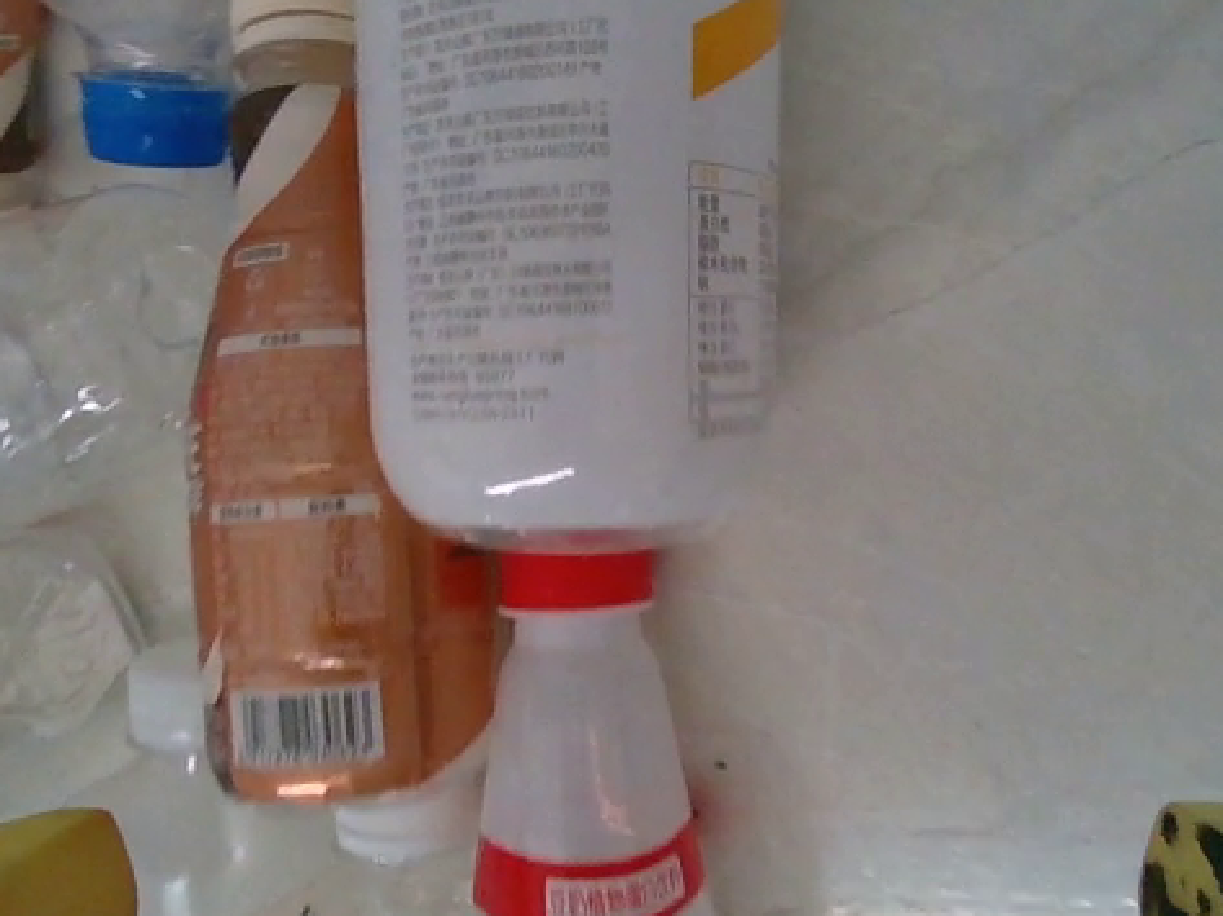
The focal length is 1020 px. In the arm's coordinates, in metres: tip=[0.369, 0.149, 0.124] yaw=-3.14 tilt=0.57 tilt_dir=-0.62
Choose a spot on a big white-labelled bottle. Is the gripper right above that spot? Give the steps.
Big white-labelled bottle: pixel (580, 190)
Where the gripper would land: (905, 590)
Error right in the picture ≈ -0.030 m
Error up in the picture ≈ 0.067 m
Picture right, in the arm's axes = (cos(yaw), sin(yaw)) = (cos(-3.14), sin(-3.14)) = (-1.000, -0.002)
Picture up, in the arm's axes = (-sin(yaw), cos(yaw)) = (0.002, -1.000)
Move = error right × picture right + error up × picture up = -0.030 × (-1.000, -0.002) + 0.067 × (0.002, -1.000) = (0.030, -0.067) m
Target = tip + move = (0.369, 0.149) + (0.030, -0.067) = (0.399, 0.082) m
Length of the move = √(0.030² + (-0.067)²) = 0.073 m
Lined up (within 0.02 m)? 0.073 ≥ 0.02, so no
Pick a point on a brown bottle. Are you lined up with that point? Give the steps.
Brown bottle: pixel (308, 500)
Where the gripper would land: (905, 590)
Error right in the picture ≈ -0.094 m
Error up in the picture ≈ 0.020 m
Picture right, in the arm's axes = (cos(yaw), sin(yaw)) = (cos(-3.14), sin(-3.14)) = (-1.000, -0.002)
Picture up, in the arm's axes = (-sin(yaw), cos(yaw)) = (0.002, -1.000)
Move = error right × picture right + error up × picture up = -0.094 × (-1.000, -0.002) + 0.020 × (0.002, -1.000) = (0.094, -0.020) m
Target = tip + move = (0.369, 0.149) + (0.094, -0.020) = (0.463, 0.129) m
Length of the move = √(0.094² + (-0.020)²) = 0.096 m
Lined up (within 0.02 m)? 0.096 ≥ 0.02, so no
